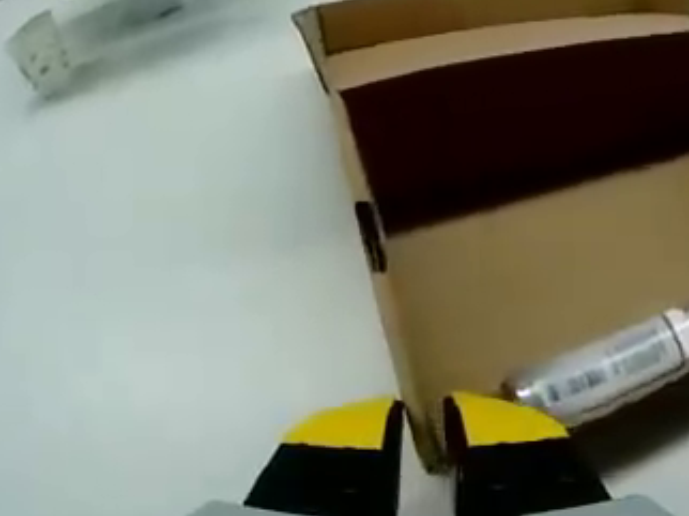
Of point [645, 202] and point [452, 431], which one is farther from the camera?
Point [645, 202].
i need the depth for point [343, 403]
About 21.1 centimetres.
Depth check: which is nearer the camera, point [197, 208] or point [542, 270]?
Point [542, 270].
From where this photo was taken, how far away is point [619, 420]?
About 17.7 centimetres.
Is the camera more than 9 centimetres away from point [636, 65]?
Yes.
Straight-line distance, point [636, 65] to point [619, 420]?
About 18.6 centimetres.
